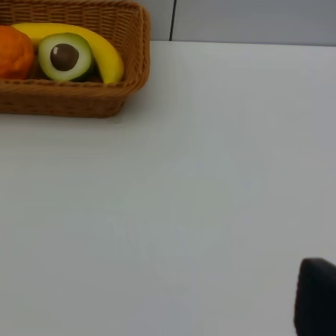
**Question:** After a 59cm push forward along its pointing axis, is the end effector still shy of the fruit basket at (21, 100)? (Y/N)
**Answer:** N.

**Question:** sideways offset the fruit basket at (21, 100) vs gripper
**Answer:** 10.4cm left.

